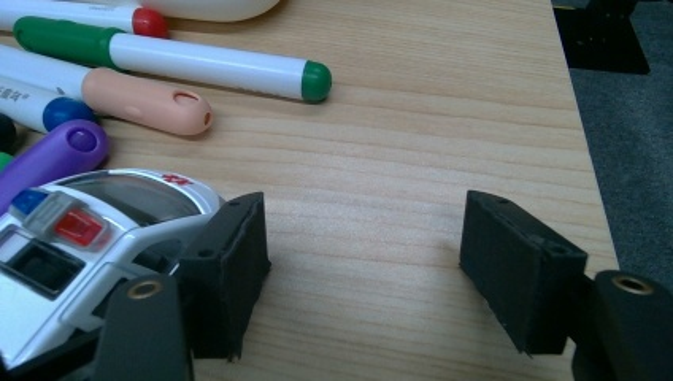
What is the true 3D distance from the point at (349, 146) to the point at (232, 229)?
Approx. 2.9 inches.

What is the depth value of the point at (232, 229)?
Approx. 2.7 inches.

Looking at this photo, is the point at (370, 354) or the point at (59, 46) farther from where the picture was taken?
The point at (59, 46).

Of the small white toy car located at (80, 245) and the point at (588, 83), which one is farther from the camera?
The point at (588, 83).

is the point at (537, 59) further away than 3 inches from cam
Yes.

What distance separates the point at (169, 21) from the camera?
Approx. 6.7 inches.

